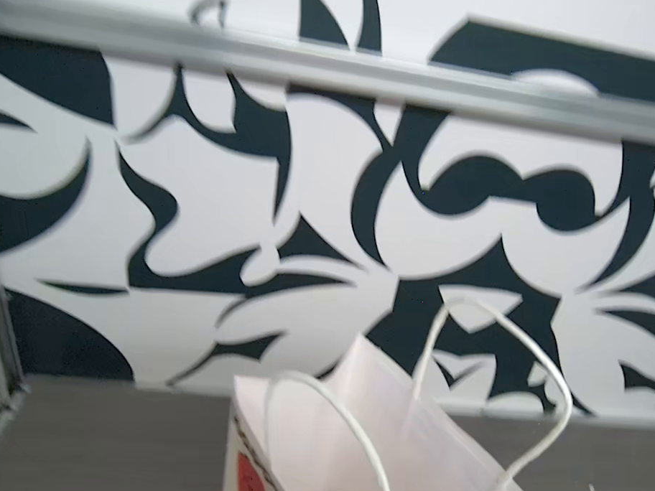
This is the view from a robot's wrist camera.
Prompt: What's the depth of the surface at (432, 281) in this frame, in mm? Return JSON.
Response: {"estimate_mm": 619}

Prompt: What's the depth of the surface at (34, 420) in this frame, in mm? Return JSON.
Response: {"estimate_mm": 567}

Prompt: What's the depth of the surface at (520, 127) in this frame, in mm? Return JSON.
Response: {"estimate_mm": 531}

Prompt: What's the depth of the surface at (498, 384) in this frame, in mm? Return JSON.
Response: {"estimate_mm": 696}

Prompt: What's the depth of the surface at (489, 316) in this frame, in mm? Return JSON.
Response: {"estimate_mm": 648}

Prompt: What's the depth of the surface at (329, 295) in this frame, in mm? Return JSON.
Response: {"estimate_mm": 623}

Prompt: What is the distance between the camera and the surface at (126, 439), in mm? Return JSON.
Response: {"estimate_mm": 561}

Prompt: Measure the surface at (498, 384) to the surface at (432, 281), straight line. Answer in mm. Return JSON.
Response: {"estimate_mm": 206}

